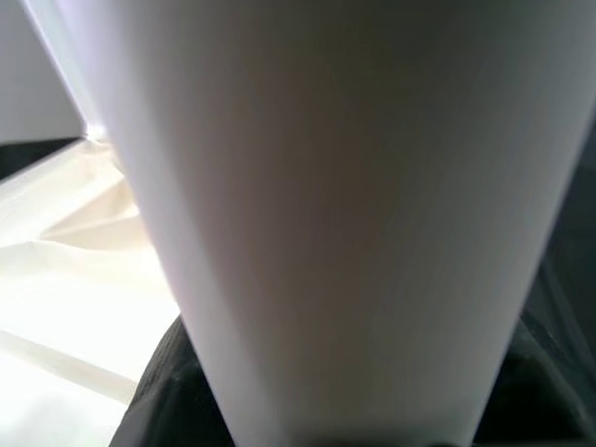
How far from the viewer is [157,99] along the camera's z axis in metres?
0.04

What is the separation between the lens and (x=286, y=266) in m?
0.05

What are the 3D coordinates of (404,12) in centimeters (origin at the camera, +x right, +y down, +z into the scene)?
(0.9, -1.9, 3.4)

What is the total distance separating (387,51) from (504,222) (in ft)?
0.09

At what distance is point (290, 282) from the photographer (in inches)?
1.90

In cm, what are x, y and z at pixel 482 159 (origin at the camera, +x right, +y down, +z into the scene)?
(2.0, -0.7, 4.2)

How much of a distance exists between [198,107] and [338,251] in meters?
0.02

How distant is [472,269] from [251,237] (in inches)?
1.10

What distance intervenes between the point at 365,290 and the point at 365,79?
25mm

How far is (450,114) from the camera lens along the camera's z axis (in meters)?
0.04

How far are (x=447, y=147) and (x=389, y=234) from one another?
0.44 inches

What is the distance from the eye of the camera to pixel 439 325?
0.05 metres

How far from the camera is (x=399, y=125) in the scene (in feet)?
0.13

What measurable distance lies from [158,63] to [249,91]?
10 mm

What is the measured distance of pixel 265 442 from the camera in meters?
0.06

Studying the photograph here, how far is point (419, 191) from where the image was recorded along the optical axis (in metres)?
0.04

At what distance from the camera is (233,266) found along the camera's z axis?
0.05 metres

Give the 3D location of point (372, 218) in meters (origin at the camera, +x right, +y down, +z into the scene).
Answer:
(0.008, -0.001, 0.043)
